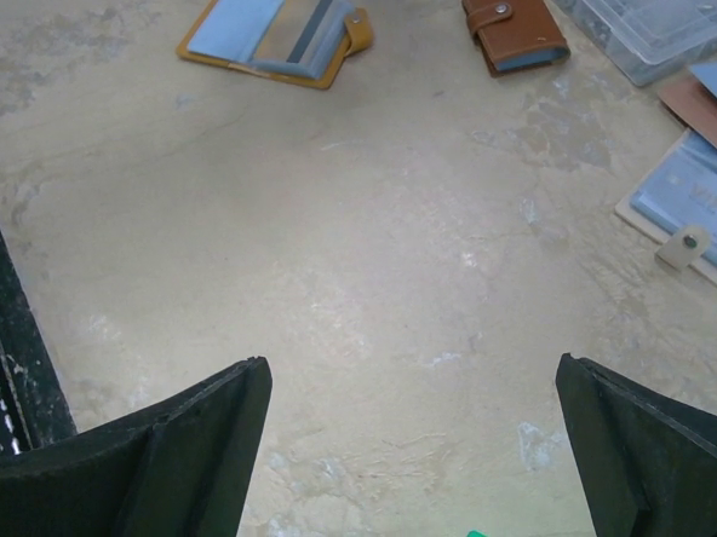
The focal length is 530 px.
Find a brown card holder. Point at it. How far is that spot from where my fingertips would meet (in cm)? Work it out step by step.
Where the fingertips would meet: at (412, 382), depth ≈ 14.6 cm
Brown card holder: at (512, 28), depth ≈ 46.5 cm
Forward = object depth - fingertip depth = 46.5 - 14.6 = 31.9 cm
Right of the fingertips ≈ 8.4 cm
Down from the fingertips ≈ -23.5 cm
Distance = sqrt(forward^2 + right^2 + down^2) = sqrt(31.9^2 + 8.4^2 + (-23.5)^2) = 40.5 cm
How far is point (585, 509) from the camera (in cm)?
32.1
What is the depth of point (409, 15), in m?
0.51
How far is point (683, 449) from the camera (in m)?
0.08
